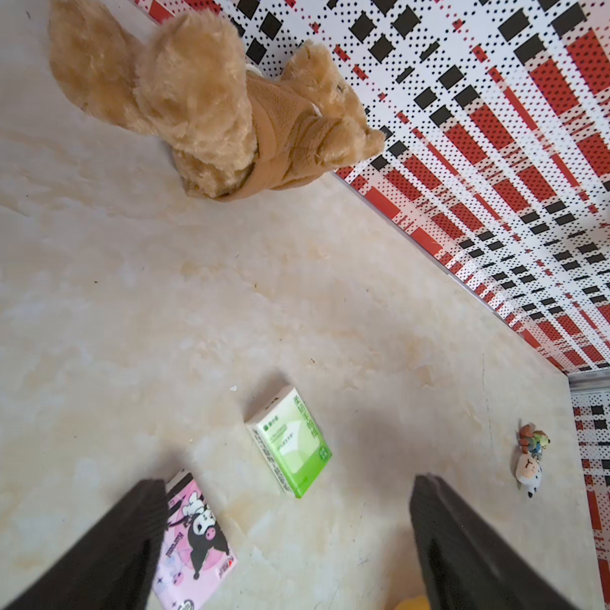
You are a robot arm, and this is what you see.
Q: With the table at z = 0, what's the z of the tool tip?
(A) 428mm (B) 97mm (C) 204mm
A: C
